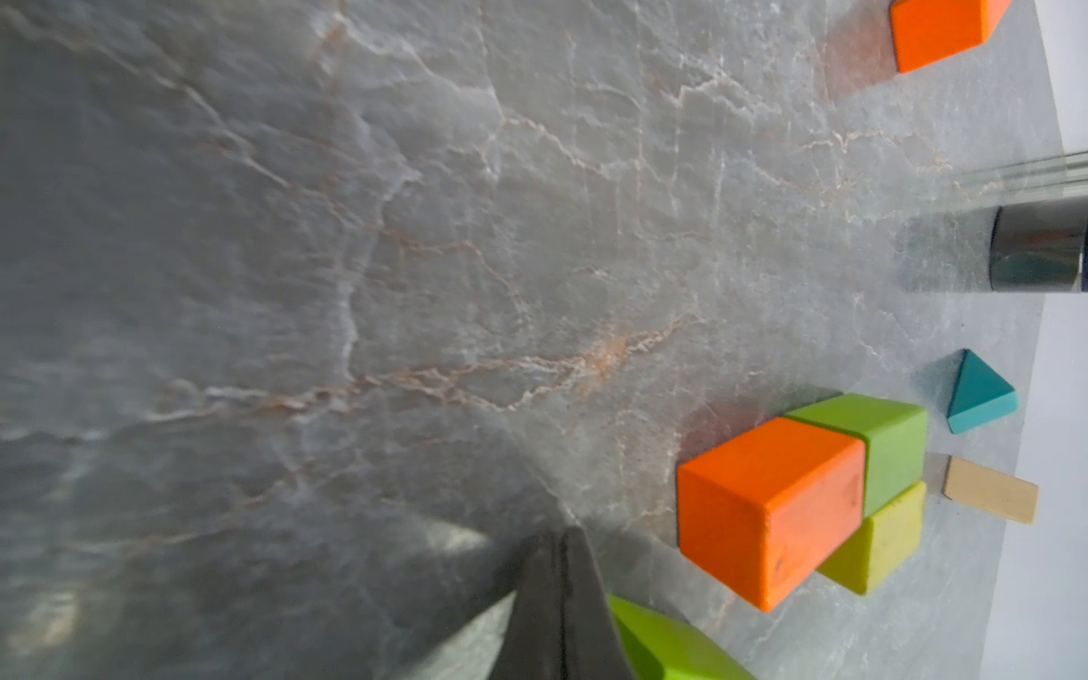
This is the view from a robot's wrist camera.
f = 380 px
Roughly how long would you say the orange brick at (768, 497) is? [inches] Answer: Approx. 2.5 in
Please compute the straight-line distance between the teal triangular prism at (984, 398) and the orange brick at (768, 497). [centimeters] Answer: Approx. 30.3 cm
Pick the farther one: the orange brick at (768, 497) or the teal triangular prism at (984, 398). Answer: The teal triangular prism
